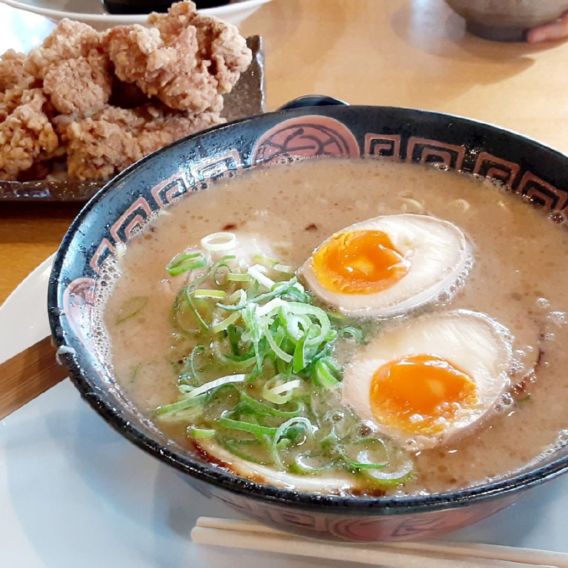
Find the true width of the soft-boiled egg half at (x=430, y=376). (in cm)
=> ~4.1cm.
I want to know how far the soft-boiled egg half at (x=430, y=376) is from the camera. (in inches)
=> ~11.6in.
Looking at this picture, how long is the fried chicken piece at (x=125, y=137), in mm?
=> ~68mm.
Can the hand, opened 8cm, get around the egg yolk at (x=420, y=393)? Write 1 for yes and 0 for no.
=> 1
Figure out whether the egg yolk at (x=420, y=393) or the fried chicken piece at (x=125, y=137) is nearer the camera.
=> The egg yolk.
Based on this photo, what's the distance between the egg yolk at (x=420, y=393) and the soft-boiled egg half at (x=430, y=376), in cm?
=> ~0.8cm.
